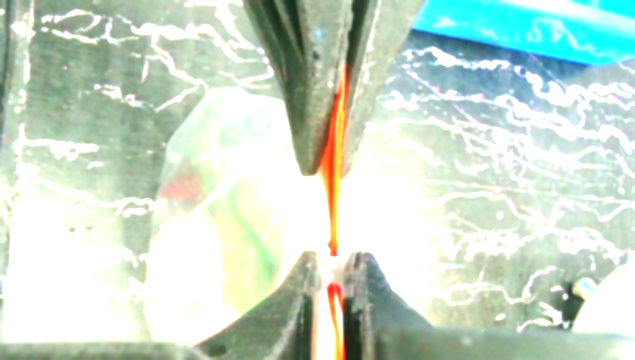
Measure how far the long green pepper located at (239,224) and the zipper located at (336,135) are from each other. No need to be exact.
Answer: approx. 242 millimetres
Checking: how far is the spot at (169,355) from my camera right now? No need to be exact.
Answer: approx. 36 millimetres
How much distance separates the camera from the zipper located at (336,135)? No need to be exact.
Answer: approx. 132 millimetres
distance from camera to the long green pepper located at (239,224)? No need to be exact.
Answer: approx. 361 millimetres
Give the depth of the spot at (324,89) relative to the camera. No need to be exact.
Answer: approx. 126 millimetres
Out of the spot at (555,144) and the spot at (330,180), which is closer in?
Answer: the spot at (330,180)
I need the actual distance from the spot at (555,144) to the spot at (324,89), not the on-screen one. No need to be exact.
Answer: approx. 470 millimetres
